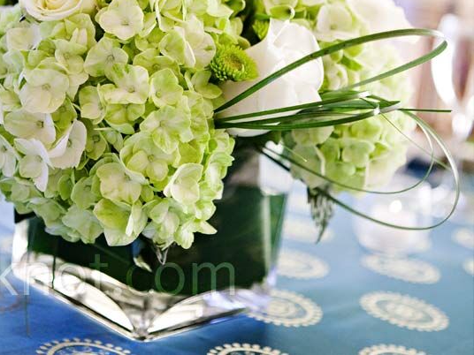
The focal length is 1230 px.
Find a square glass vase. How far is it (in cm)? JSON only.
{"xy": [174, 276], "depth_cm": 77.4}
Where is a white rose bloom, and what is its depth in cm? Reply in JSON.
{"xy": [284, 86], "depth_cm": 71.7}
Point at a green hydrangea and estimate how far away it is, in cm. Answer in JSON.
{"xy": [110, 109], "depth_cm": 69.6}
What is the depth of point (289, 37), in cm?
74.7
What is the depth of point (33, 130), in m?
0.722
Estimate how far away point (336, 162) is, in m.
0.799
